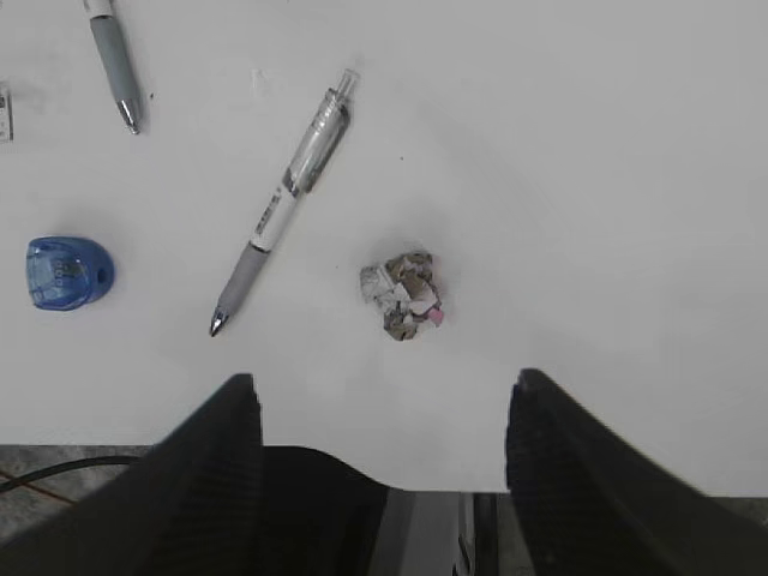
Input: How wide is the paper ball from the gripper's point of view, in inches? Just the number.
Output: 1.2
Input: The blue sharpener located at column 67, row 271 from the grey pen located at column 282, row 204, distance, in inches? Just the number.
Output: 4.6
Input: What's the depth of the blue sharpener in this frame, in inches? Just the number.
Output: 11.9
